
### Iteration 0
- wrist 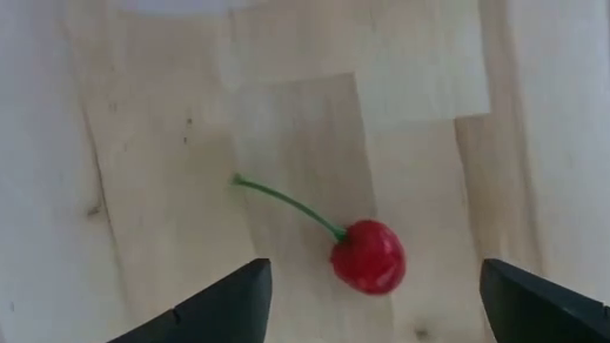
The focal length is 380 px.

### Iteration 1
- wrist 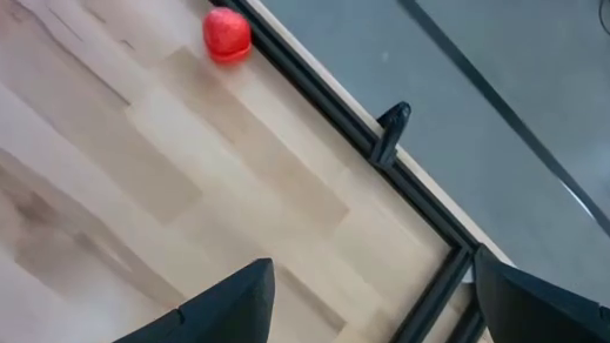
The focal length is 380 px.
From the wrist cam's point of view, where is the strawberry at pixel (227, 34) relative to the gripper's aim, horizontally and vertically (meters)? left 0.120 m and up 0.082 m
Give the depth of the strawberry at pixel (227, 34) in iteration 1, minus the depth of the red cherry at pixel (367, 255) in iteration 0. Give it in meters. 0.216 m
